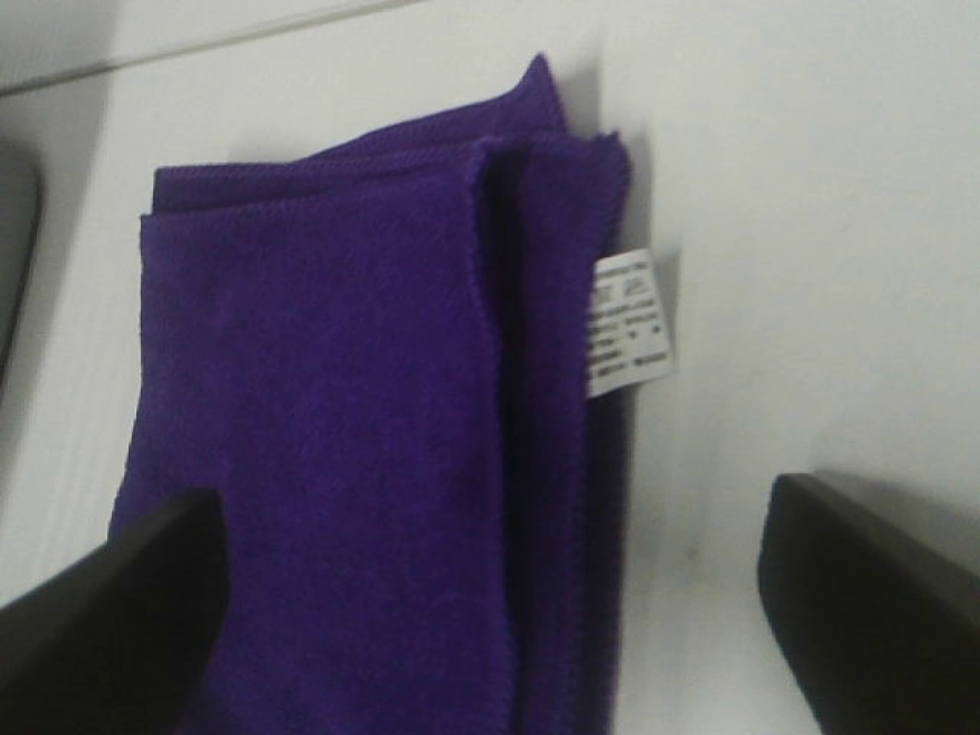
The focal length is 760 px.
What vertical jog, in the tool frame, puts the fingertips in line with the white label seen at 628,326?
Up by 1.5 centimeters.

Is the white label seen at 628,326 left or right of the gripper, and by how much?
Right by 3.1 centimeters.

